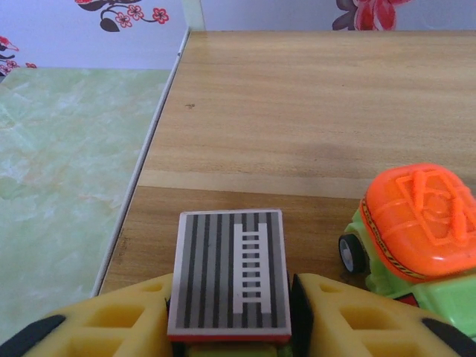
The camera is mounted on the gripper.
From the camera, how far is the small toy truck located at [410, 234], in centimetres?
About 7.0 centimetres
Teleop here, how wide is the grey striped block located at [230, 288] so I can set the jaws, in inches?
About 1.0 inches
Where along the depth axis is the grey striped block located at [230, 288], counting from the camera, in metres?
About 0.065 metres
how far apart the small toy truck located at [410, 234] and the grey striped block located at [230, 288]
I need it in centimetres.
About 4.5 centimetres
